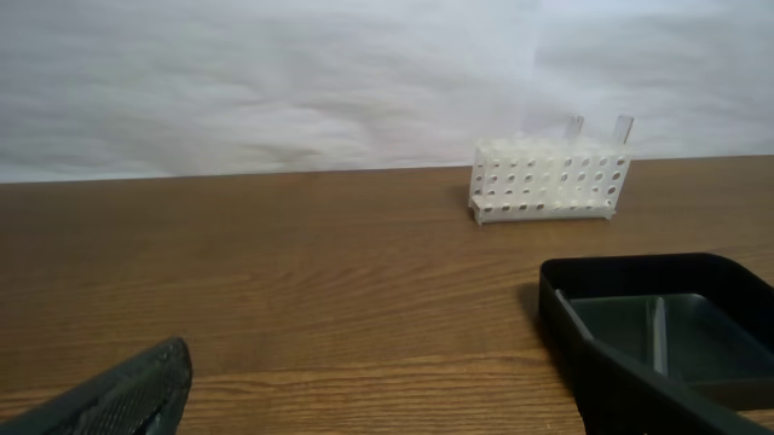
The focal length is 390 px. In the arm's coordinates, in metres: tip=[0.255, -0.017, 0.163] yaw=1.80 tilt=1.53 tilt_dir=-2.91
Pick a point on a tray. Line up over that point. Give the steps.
Tray: pixel (594, 351)
Spot straight below the gripper: below the image
Error right in the image ≈ 0.049 m
Error up in the image ≈ 0.000 m
Image right, in the arm's axes = (cos(yaw), sin(yaw)) = (cos(1.80), sin(1.80)) = (-0.227, 0.974)
Image up, in the arm's axes = (-sin(yaw), cos(yaw)) = (-0.974, -0.227)
Move = error right × image right + error up × image up = 0.049 × (-0.227, 0.974) + 0.000 × (-0.974, -0.227) = (-0.011, 0.048) m
Target = tip + move = (0.255, -0.017) + (-0.011, 0.048) = (0.244, 0.031) m
Distance to move = √((-0.011)² + 0.048²) = 0.049 m
Lined up before the move (within 0.02 m)? 0.049 ≥ 0.02, so no
